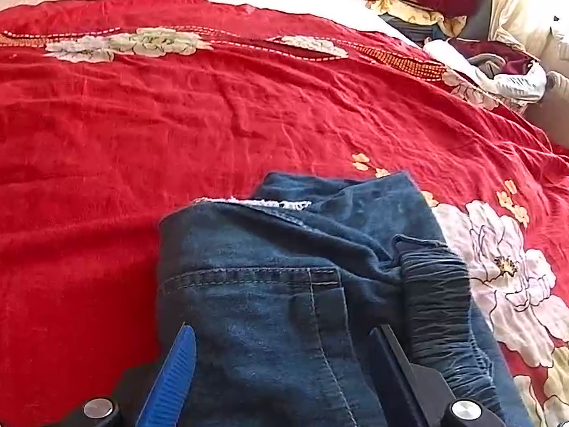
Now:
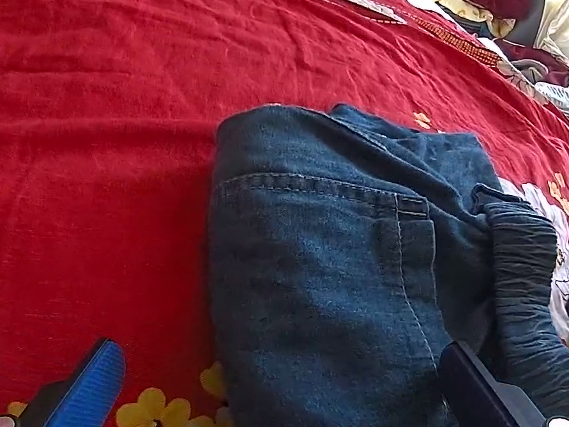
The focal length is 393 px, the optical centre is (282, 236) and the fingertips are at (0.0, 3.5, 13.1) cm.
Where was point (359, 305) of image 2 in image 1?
[280, 373]
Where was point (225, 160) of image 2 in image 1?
[162, 262]
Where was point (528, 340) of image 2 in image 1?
[444, 377]
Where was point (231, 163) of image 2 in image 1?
[168, 265]
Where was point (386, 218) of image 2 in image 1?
[300, 293]
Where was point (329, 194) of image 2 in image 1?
[249, 281]
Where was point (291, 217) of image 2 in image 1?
[217, 308]
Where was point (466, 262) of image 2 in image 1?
[381, 316]
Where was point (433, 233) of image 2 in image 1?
[344, 299]
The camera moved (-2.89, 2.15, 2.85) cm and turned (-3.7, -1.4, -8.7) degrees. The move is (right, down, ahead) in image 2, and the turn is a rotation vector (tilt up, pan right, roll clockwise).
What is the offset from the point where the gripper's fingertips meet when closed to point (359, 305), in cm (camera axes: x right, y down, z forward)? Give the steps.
Match in image 1: (280, 373)
Lens distortion: small
Corrected for the turn = (280, 373) rotated by (3.7, 1.4, 8.7) degrees = (271, 344)
Shift in x = 271 - 359 = -88 px
Pixels from centre = 271 - 282 = -11 px
Depth = (focal length * move right - pixels from centre * move ahead) / shift = (393 * (-2.89) - (-11) * 2.85) / (-88) = (-1135.77 - (-31.35)) / (-88) = -1104.42 / (-88) = 12.6 cm
Right of the camera = (x - centre x) * depth / focal length = (359 - 282) * 12.6 / 393 = 2.5 cm
Down from the camera = (y - centre y) * depth / focal length = (305 - 236) * 12.6 / 393 = 2.2 cm
From the fingertips = (right, down, depth) - fingertips = (2.5, 2.2, 12.6) - (0.0, 3.5, 13.1) = (2.5, -1.3, -0.5) cm
Is that point where the fingertips would close? maybe
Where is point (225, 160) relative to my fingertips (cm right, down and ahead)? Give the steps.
Match in image 1: (162, 262)
Lens distortion: small
Corrected for the turn = (162, 262) rotated by (3.7, 1.4, 8.7) degrees = (172, 219)
Shift in y = 219 - 160 = 59 px
Pixels from centre = 219 - 236 = -17 px
Depth = (focal length * move down - pixels from centre * move ahead) / shift = (393 * 2.15 - (-17) * 2.85) / 59 = (844.95 - (-48.45)) / 59 = 893.4 / 59 = 15.1 cm
Right of the camera = (x - centre x) * depth / focal length = (225 - 282) * 15.1 / 393 = -2.2 cm
Down from the camera = (y - centre y) * depth / focal length = (160 - 236) * 15.1 / 393 = -2.9 cm
From the fingertips = (right, down, depth) - fingertips = (-2.2, -2.9, 15.1) - (0.0, 3.5, 13.1) = (-2.2, -6.4, 2.0) cm
Is that point where the fingertips would close? no
